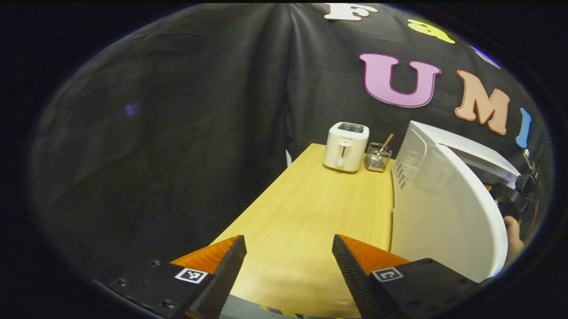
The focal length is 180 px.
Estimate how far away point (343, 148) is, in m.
0.51
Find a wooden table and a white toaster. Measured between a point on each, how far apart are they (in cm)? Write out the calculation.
Wooden table: at (316, 215), depth ≈ 40.1 cm
White toaster: at (345, 146), depth ≈ 50.8 cm
Difference across the image ≈ 23.3 cm
Depth difference = 50.8 - 40.1 = 10.7 cm
Straight-line distance = sqrt(difference across the image^2 + depth difference^2) = sqrt(23.3^2 + 10.7^2) = 25.6 cm
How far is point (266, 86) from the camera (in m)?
0.60
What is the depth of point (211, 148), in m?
0.51
